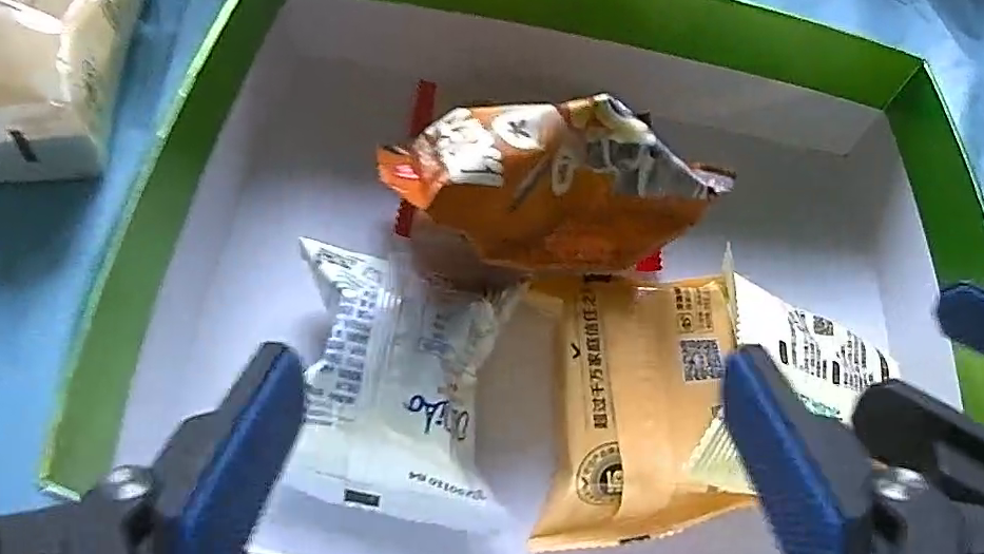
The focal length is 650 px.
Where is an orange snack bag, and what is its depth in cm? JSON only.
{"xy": [573, 186], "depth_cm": 18.5}
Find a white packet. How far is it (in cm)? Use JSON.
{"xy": [391, 386], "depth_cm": 15.8}
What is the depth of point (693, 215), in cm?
18.1
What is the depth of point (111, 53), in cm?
21.5
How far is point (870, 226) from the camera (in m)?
0.26
